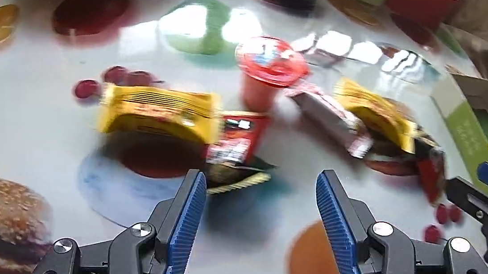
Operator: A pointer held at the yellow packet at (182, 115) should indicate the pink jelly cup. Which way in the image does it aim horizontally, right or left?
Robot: right
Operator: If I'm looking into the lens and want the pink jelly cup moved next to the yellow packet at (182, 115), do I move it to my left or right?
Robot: right
